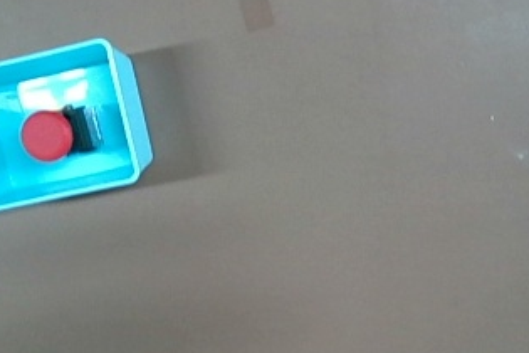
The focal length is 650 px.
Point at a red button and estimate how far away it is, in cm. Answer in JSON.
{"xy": [46, 128], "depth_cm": 47.5}
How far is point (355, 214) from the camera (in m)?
0.544
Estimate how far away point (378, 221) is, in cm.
54.3
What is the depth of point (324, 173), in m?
0.542
